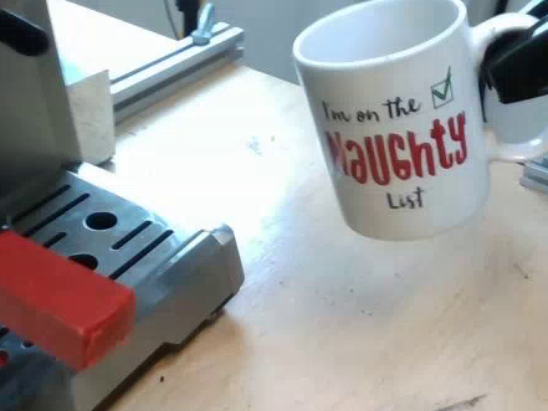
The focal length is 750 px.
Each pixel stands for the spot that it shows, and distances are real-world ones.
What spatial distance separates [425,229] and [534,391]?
0.16 meters

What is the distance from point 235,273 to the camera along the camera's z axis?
18.69 inches

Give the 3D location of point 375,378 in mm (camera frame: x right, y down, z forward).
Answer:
(61, 104, 447)

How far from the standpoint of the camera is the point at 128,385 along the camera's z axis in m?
0.43

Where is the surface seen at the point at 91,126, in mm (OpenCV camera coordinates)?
(-138, -60, 586)

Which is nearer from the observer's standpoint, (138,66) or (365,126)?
(365,126)

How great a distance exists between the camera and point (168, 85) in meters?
0.72

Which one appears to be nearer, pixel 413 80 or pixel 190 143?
pixel 413 80

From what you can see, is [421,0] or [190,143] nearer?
[421,0]

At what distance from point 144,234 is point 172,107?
0.906 feet

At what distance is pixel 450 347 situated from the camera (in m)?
0.47

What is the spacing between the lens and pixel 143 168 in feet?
2.03

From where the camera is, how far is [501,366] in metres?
0.46

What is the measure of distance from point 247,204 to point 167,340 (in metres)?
0.18

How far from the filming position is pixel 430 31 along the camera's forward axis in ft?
1.19

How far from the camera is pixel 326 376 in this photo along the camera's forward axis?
445 millimetres

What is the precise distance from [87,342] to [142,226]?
266 mm

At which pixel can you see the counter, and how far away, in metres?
(327, 353), 0.461 metres

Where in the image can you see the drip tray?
(153, 253)

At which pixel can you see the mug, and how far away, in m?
(395, 117), 0.323 m
